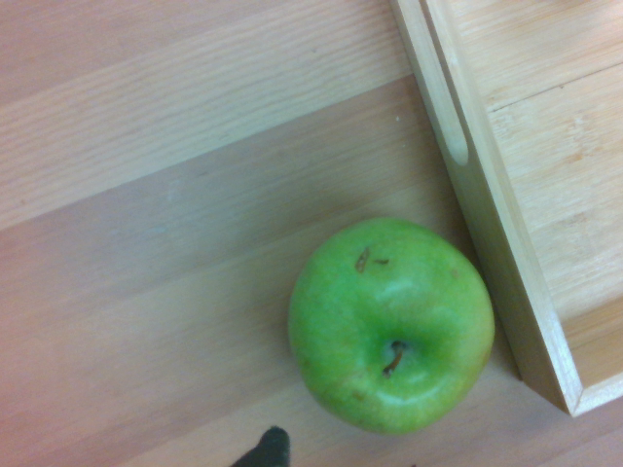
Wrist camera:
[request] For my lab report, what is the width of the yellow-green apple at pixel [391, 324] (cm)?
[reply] Around 6.5 centimetres across.
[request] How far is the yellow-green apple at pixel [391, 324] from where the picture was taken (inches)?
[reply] It's 7.0 inches away.
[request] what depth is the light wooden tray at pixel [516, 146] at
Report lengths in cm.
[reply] The light wooden tray at pixel [516, 146] sits about 24.6 centimetres away.
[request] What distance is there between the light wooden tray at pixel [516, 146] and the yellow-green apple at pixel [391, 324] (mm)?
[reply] Just about 110 millimetres.
